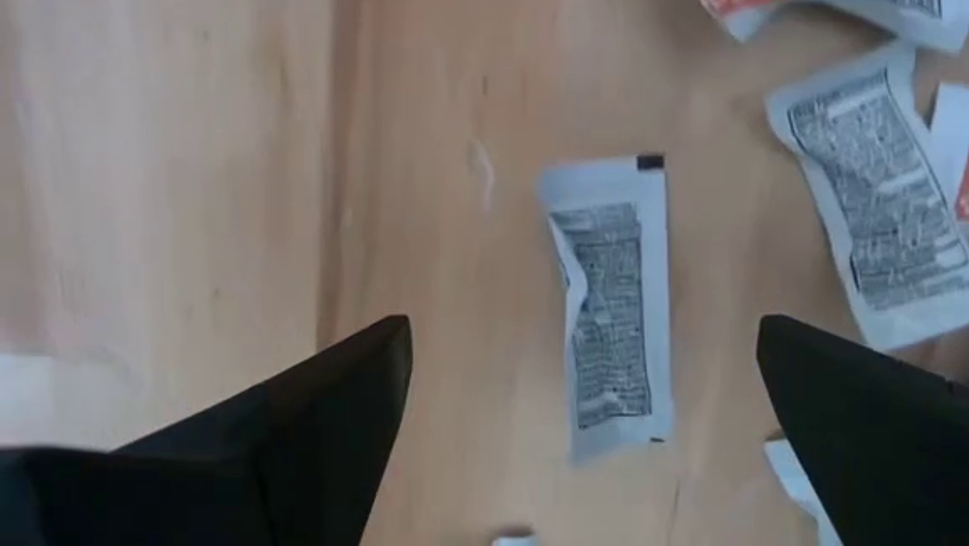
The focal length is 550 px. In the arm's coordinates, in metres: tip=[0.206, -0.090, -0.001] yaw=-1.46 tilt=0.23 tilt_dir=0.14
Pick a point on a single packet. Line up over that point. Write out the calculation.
Single packet: at (608, 308)
Going straight down, the gripper lands at: (588, 328)
Offset right in the picture ~ 0.005 m
Offset up in the picture ~ 0.005 m
Picture right, in the arm's axes = (cos(yaw), sin(yaw)) = (cos(-1.46), sin(-1.46)) = (0.111, -0.994)
Picture up, in the arm's axes = (-sin(yaw), cos(yaw)) = (0.994, 0.111)
Move = offset right * picture right + offset up * picture up = 0.005 * (0.111, -0.994) + 0.005 * (0.994, 0.111) = (0.006, -0.004) m
Goal = tip + move = (0.206, -0.090) + (0.006, -0.004) = (0.212, -0.094) m
Distance to move = sqrt(0.006**2 + (-0.004)**2) = 0.007 m
Lined up already (within 0.02 m)? 0.007 < 0.02, so yes
